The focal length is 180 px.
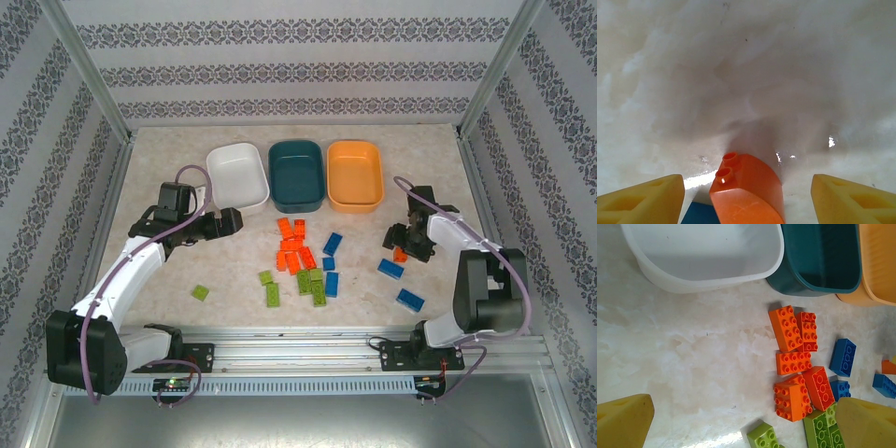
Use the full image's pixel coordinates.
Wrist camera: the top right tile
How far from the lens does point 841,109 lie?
10.0 centimetres

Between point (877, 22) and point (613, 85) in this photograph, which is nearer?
point (877, 22)

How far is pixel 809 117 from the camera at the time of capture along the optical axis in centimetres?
10.3

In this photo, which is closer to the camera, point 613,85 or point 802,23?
point 802,23

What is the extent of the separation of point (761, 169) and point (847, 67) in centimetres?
7.1

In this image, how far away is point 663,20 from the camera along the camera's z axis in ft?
0.314

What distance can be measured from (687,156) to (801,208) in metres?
0.082

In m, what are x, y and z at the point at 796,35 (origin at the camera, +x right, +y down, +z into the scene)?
(0.025, -0.039, 0.091)

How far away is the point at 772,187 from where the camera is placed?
0.327 ft

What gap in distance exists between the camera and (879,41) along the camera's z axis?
88 mm

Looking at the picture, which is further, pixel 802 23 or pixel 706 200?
pixel 706 200

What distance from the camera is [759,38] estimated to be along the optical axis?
0.094 meters

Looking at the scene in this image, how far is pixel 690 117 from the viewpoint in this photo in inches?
4.34

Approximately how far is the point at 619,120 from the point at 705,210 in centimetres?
8.1

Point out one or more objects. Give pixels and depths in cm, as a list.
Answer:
- lone orange curved brick [749, 191]: 8.4 cm
- blue brick [700, 214]: 12.1 cm

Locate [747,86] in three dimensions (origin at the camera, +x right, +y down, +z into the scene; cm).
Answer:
(0.0, -1.5, 10.1)

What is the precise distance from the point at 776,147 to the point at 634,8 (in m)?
0.109

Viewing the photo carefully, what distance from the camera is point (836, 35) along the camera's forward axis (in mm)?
89
